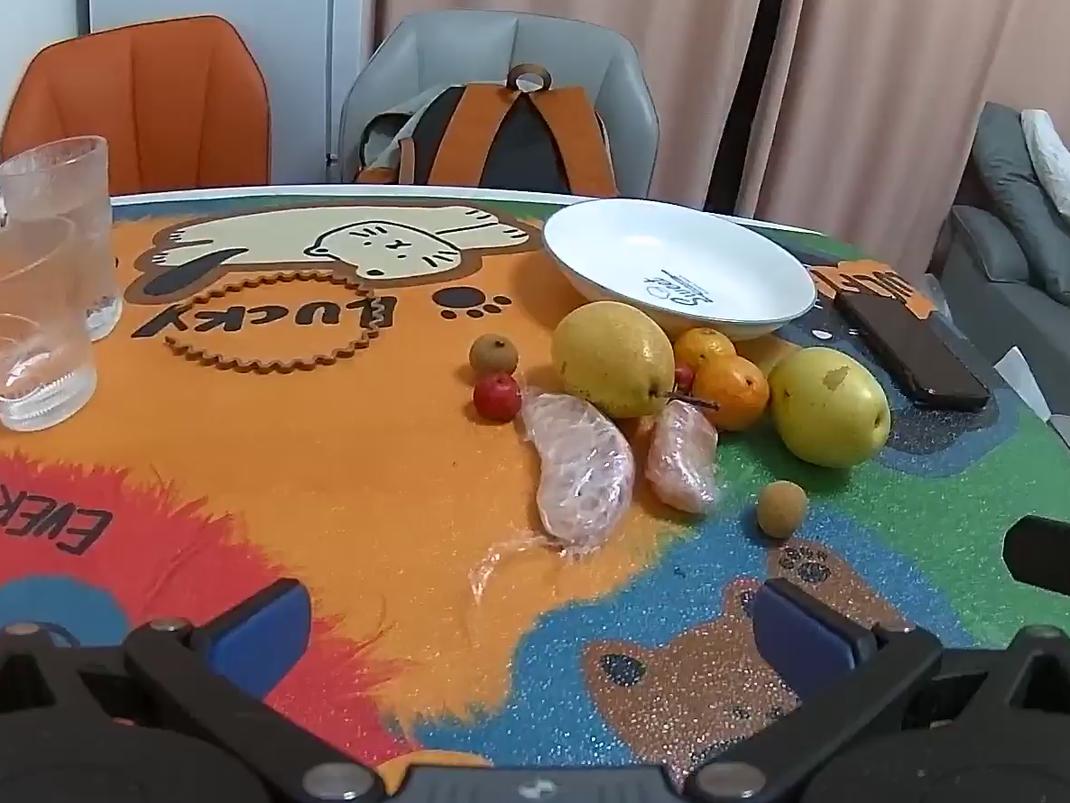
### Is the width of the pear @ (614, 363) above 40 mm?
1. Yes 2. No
1

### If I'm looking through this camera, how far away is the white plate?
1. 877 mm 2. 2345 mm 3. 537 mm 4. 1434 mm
3

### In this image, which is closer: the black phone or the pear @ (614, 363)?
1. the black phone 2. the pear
2

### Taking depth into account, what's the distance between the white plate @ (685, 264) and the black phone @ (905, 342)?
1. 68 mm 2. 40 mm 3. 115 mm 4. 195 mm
4

